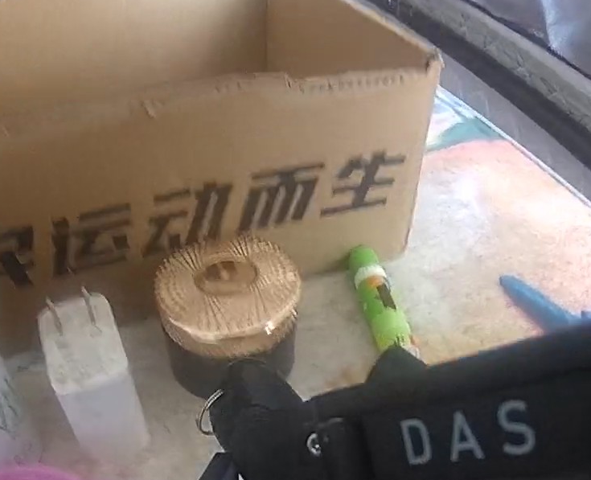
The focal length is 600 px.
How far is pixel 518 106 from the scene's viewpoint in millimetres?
724

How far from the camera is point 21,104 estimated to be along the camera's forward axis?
0.39 m

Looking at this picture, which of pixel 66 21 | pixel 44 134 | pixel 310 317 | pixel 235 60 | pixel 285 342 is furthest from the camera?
pixel 235 60

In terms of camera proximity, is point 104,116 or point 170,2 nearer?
point 104,116

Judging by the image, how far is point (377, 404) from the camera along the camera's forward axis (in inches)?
3.30

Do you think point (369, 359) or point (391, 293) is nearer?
point (369, 359)

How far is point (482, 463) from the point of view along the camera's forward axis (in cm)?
6.7

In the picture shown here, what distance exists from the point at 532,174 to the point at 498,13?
364 mm

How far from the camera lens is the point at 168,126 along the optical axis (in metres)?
0.21

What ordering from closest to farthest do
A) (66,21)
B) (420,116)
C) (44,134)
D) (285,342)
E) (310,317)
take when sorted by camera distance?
(44,134), (285,342), (420,116), (310,317), (66,21)

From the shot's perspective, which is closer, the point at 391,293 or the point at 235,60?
the point at 391,293

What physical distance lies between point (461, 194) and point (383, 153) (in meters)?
0.12

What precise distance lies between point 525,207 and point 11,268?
292 millimetres

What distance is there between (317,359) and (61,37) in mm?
279

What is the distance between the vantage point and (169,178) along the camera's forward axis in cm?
22.7

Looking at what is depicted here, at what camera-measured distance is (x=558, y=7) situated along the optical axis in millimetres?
575

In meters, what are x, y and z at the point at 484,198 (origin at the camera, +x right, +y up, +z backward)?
(0.117, 0.027, -0.360)

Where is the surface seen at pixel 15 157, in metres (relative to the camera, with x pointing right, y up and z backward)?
(-0.098, 0.032, -0.194)

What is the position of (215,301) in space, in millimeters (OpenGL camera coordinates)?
(-30, -22, -222)

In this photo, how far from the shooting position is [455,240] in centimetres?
32.7

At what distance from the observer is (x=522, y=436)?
61mm

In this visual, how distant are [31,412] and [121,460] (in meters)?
0.05

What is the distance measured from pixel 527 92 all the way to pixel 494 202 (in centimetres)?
43.9
